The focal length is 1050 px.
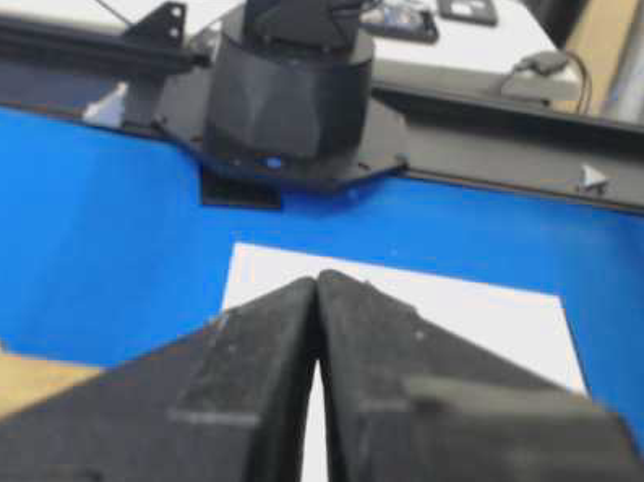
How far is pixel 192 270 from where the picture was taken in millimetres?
651

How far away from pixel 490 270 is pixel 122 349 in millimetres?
259

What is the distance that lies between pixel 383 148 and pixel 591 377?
0.859 feet

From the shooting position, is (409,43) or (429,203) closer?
(429,203)

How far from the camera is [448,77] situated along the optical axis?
1089mm

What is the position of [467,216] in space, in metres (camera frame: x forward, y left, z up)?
(0.764, -0.106, 0.018)

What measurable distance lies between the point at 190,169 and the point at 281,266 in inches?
5.33

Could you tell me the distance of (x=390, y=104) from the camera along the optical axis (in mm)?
910

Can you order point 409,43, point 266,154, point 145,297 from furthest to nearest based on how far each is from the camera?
point 409,43 → point 266,154 → point 145,297

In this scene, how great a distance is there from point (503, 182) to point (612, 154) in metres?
0.137

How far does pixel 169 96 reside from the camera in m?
0.830

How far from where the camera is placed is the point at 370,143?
0.803 meters

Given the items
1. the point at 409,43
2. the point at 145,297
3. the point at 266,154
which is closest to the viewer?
the point at 145,297

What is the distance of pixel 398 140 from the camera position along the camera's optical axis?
0.820m

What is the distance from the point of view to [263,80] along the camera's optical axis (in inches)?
28.38

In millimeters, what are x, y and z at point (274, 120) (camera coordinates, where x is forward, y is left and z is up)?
(736, 33, 84)

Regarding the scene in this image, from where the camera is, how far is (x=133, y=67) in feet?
2.963

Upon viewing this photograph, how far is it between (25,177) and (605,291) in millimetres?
399

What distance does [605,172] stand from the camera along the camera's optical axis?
0.863m

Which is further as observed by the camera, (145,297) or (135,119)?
(135,119)

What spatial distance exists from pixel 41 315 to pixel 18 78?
327mm

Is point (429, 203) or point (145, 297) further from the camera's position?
point (429, 203)

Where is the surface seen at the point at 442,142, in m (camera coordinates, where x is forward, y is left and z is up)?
(0.868, -0.099, 0.081)
